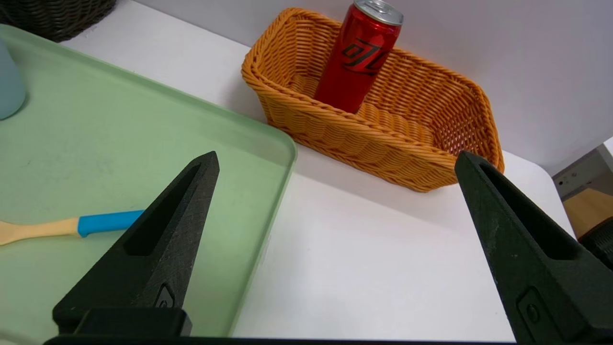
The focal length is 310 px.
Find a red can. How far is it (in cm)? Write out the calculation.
Pixel: (369, 34)
Endpoints: (334, 44), (382, 63)
Apparent size = sqrt((382 - 334)**2 + (63 - 44)**2) = 52 px
Actual size ~ 5.2 cm
Depth = focal length * actual size / apparent size = 310 * 5.2 / 52 = 31.0 cm
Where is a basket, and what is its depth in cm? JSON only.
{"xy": [422, 120], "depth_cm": 46.1}
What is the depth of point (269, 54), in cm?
35.5
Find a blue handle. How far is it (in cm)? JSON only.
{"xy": [98, 223], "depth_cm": 24.2}
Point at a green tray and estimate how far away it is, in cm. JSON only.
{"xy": [105, 133], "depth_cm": 31.3}
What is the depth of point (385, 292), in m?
0.294
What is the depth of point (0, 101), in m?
0.281
